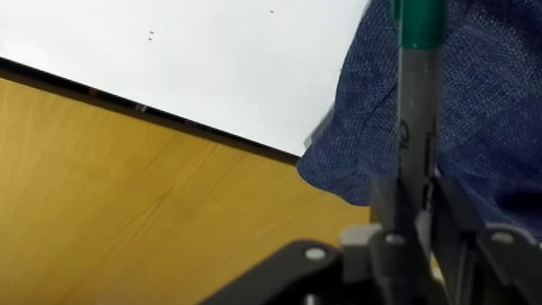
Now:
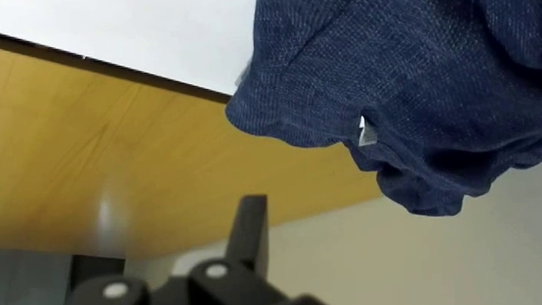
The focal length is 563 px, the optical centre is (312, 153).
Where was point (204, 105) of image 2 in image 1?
[269, 167]
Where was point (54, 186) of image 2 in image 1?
[93, 263]
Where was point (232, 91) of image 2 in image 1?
[301, 150]
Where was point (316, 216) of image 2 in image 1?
hidden
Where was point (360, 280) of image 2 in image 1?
out of view
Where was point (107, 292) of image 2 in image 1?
on the gripper
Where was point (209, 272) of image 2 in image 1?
on the gripper
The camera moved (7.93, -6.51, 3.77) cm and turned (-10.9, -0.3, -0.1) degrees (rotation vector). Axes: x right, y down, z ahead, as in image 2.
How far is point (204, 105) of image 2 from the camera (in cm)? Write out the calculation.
Match in image 1: (269, 167)
Lens distortion: small
Corrected for the turn = (269, 167) rotated by (10.9, 0.3, 0.1) degrees = (271, 59)
Shift in x = 271 - 204 = 67 px
Pixels from centre = 271 - 312 = -41 px
Depth = (focal length * move right - pixels from centre * move ahead) / shift = (563 * 7.93 - (-41) * 3.77) / 67 = (4464.59 - (-154.57)) / 67 = 4619.16 / 67 = 68.9 cm
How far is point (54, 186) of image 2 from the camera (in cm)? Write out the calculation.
Match in image 1: (93, 263)
Lens distortion: small
Corrected for the turn = (93, 263) rotated by (10.9, 0.3, 0.1) degrees = (100, 154)
Shift in x = 100 - 54 = 46 px
Pixels from centre = 100 - 312 = -212 px
Depth = (focal length * move right - pixels from centre * move ahead) / shift = (563 * 7.93 - (-212) * 3.77) / 46 = (4464.59 - (-799.24)) / 46 = 5263.83 / 46 = 114.4 cm
